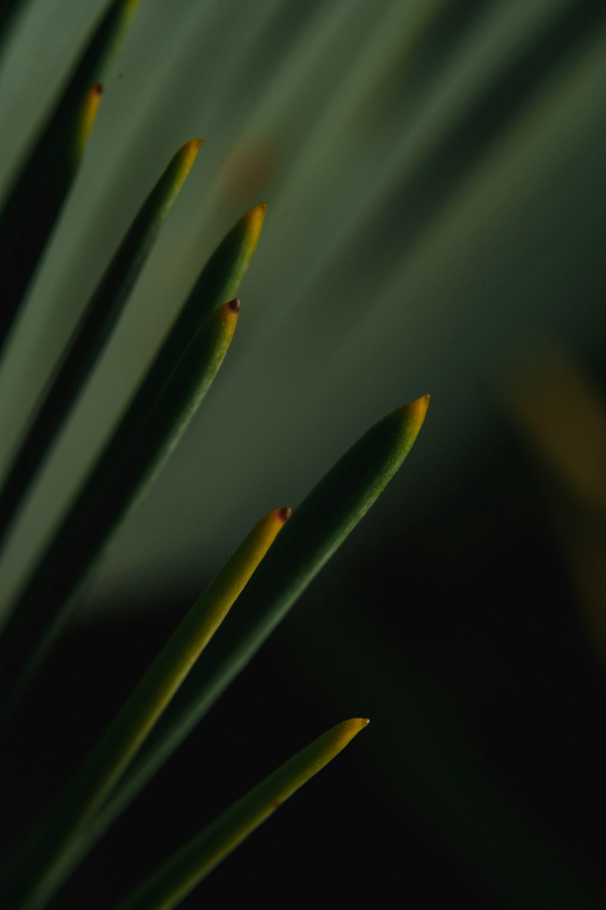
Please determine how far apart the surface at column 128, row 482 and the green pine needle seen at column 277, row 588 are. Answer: 0.006 m
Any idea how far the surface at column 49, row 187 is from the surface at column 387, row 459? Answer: 0.014 m
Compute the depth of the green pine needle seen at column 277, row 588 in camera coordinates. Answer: 0.030 m
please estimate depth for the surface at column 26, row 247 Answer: 0.033 m
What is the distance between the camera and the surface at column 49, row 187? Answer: 0.033 m
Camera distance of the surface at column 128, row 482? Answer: 0.032 m
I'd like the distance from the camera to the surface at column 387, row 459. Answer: 0.028 m
